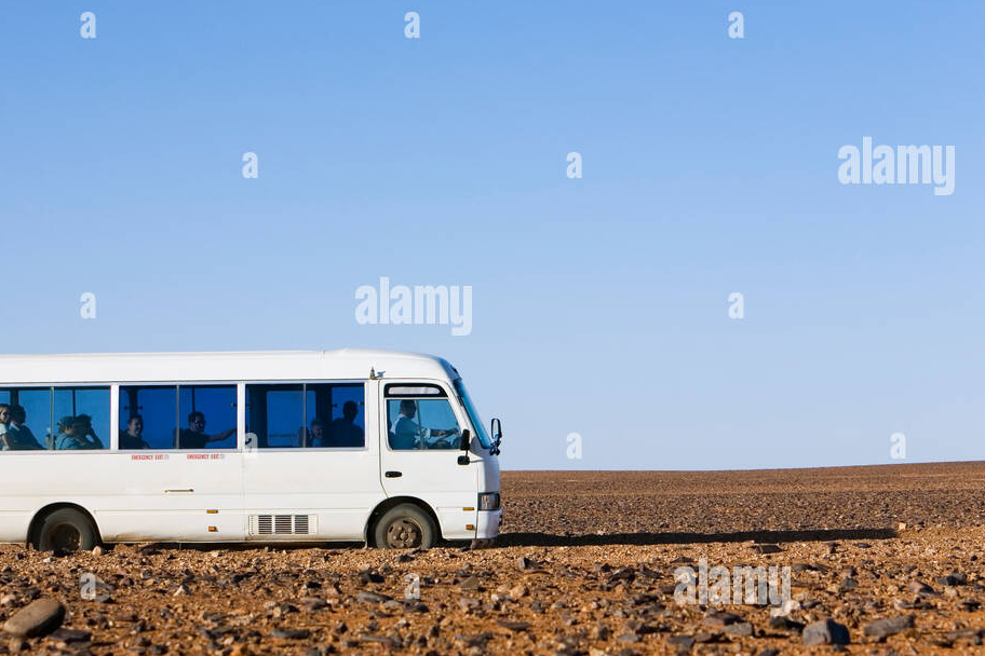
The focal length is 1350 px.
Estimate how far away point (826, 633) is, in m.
9.586
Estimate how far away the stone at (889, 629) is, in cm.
988.3
